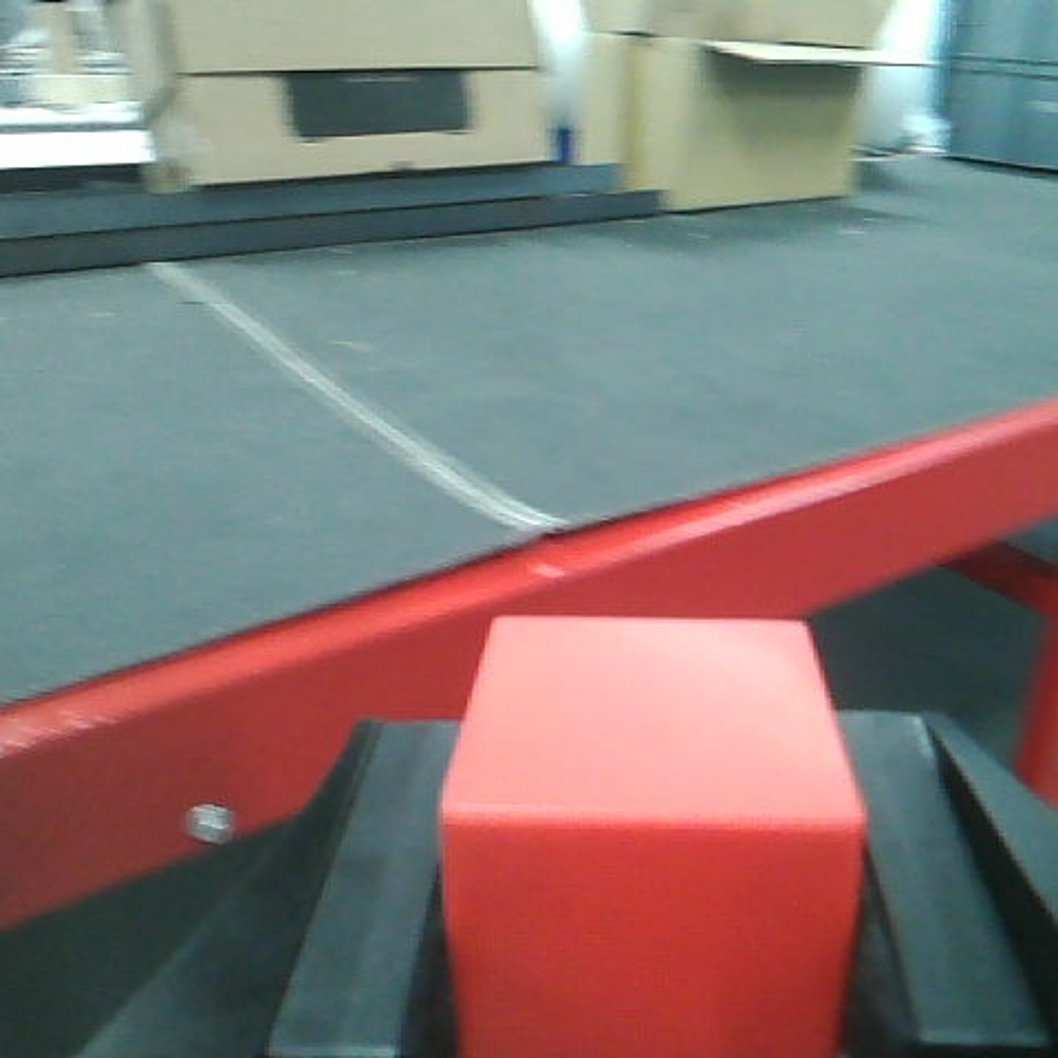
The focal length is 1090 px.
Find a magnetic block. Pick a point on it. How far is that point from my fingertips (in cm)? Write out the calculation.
Where the fingertips would meet: at (636, 761), depth ≈ 12.0 cm
Magnetic block: at (653, 825), depth ≈ 8.4 cm
Ahead = object depth - fingertip depth = 8.4 - 12.0 = -3.6 cm
Right of the fingertips ≈ 0.1 cm
Down from the fingertips ≈ -0.4 cm
Total distance = √(ahead² + right² + down²) = √((-3.6)² + 0.1² + (-0.4)²) = 3.6 cm
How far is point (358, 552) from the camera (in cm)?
66.4
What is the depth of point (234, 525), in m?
0.697
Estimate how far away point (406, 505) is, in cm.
72.6
